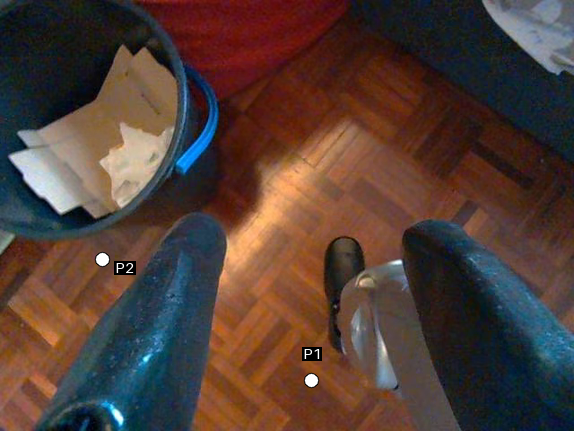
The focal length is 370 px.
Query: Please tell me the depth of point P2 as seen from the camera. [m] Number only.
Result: 0.684
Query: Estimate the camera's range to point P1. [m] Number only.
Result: 0.619
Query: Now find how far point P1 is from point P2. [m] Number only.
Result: 0.445
